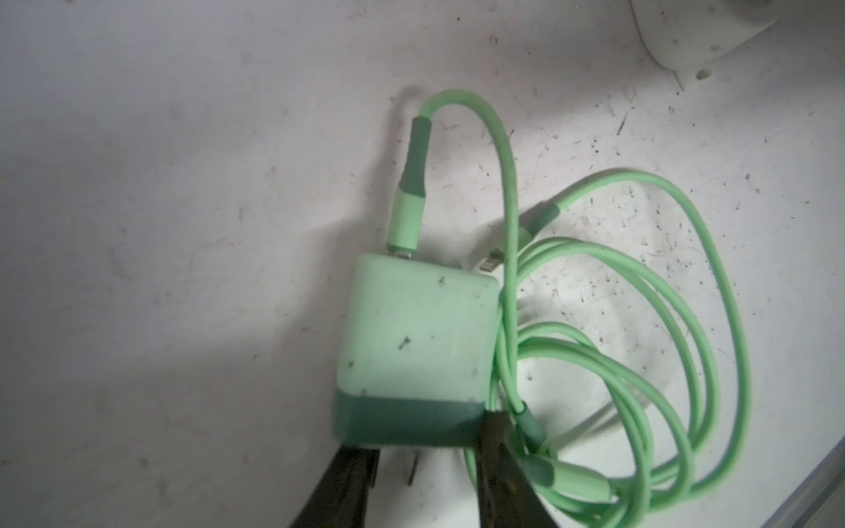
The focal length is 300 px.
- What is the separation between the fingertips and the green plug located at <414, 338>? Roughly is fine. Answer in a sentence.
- The straight-line distance between the gripper tips and the green plug located at <414, 338> is 4 cm.
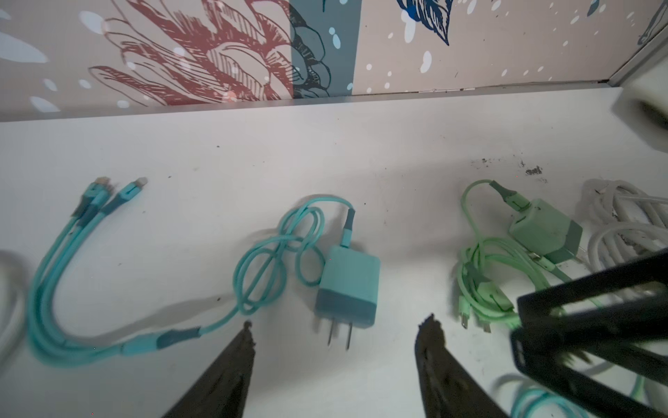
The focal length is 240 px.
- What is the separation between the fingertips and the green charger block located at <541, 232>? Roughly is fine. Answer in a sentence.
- The straight-line distance between the gripper tips and the green charger block located at <541, 232> is 22 cm.
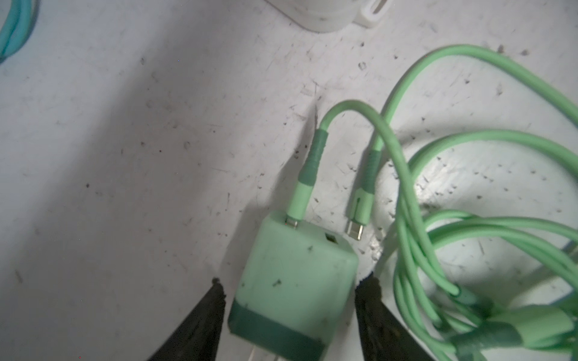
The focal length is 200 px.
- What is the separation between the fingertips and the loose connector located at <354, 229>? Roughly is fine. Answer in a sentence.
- The straight-line distance between the gripper tips and the loose connector located at <354, 229> is 4 cm.
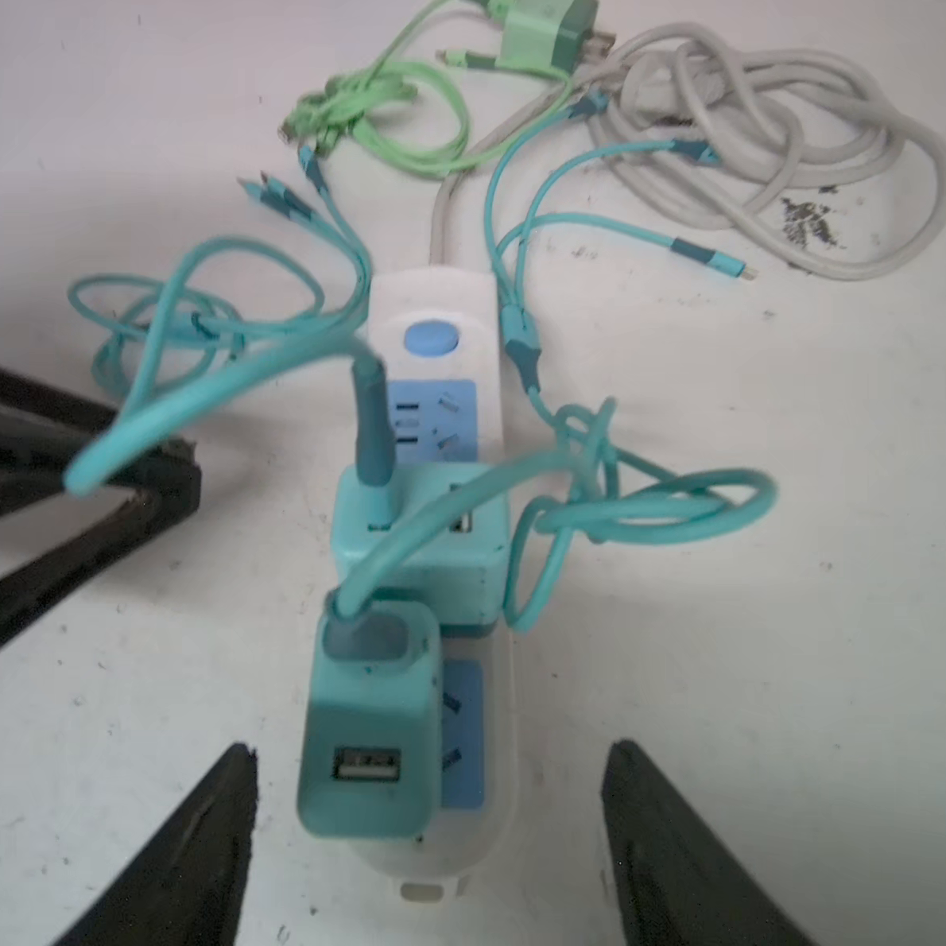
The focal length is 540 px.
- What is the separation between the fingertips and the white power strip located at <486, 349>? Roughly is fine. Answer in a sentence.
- The straight-line distance between the gripper tips and the white power strip located at <486, 349> is 14 cm.
